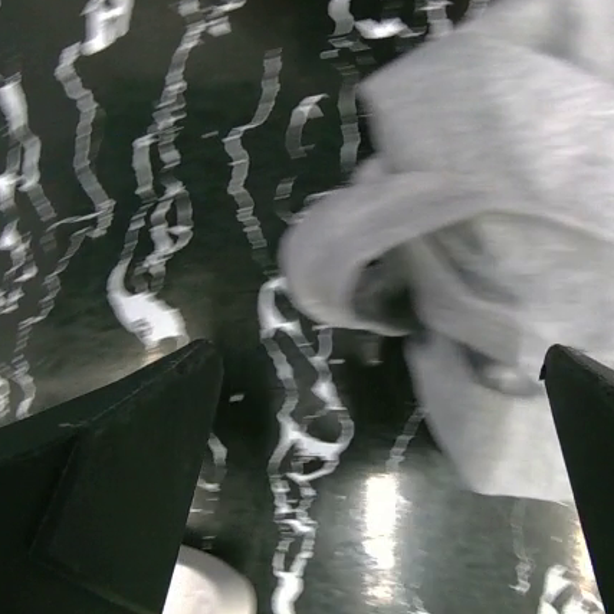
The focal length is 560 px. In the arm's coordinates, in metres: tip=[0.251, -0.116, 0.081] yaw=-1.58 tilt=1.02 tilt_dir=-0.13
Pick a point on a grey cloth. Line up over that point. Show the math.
Grey cloth: at (608, 171)
Going straight down, the gripper lands at: (348, 363)
Gap right in the image ≈ 0.072 m
Gap up in the image ≈ 0.061 m
Image right, in the arm's axes = (cos(yaw), sin(yaw)) = (cos(-1.58), sin(-1.58)) = (-0.009, -1.000)
Image up, in the arm's axes = (-sin(yaw), cos(yaw)) = (1.000, -0.009)
Move = gap right × image right + gap up × image up = 0.072 × (-0.009, -1.000) + 0.061 × (1.000, -0.009) = (0.060, -0.073) m
Goal = tip + move = (0.251, -0.116) + (0.060, -0.073) = (0.311, -0.189) m
Distance to move = √(0.060² + (-0.073)²) = 0.094 m
Lined up before the move (within 0.02 m)? 0.094 ≥ 0.02, so no
